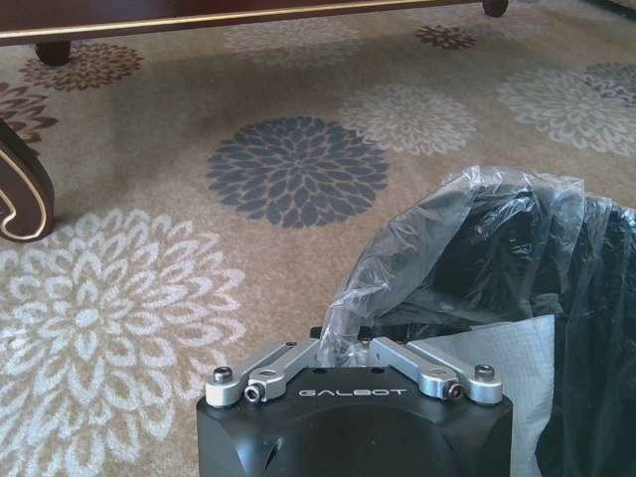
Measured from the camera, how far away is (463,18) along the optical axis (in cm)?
146.7

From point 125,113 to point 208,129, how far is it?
0.215m

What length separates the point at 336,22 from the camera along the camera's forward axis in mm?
1393

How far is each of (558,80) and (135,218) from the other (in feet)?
3.960

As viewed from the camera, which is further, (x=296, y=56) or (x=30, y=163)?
(x=296, y=56)

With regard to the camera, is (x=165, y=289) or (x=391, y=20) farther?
(x=391, y=20)

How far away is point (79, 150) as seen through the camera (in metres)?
0.825

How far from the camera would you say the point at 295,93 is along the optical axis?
102.2cm

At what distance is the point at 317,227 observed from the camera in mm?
703

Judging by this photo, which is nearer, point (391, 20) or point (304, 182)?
point (304, 182)

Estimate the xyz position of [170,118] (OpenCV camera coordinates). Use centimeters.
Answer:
(-35.2, -29.6, 92.0)

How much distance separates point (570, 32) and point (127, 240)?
1640 millimetres

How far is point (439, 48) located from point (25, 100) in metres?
1.188

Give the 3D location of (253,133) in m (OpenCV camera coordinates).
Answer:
(-0.150, -0.252, 0.894)

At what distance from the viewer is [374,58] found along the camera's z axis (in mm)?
1195

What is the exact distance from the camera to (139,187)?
2.472 ft

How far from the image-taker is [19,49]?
1135 millimetres

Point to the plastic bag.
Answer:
[398,249]
